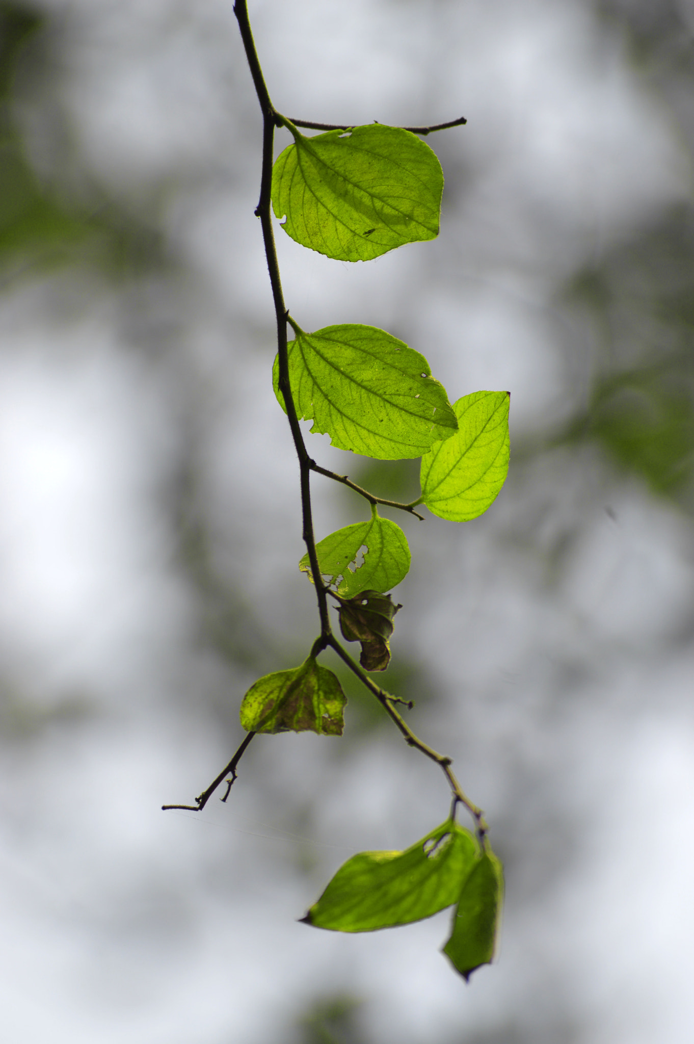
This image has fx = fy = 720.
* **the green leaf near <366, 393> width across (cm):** 3.3
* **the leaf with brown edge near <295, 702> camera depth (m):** 0.207
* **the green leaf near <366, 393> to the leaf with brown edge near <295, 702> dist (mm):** 89
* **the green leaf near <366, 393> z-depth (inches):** 7.8
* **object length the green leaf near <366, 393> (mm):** 49
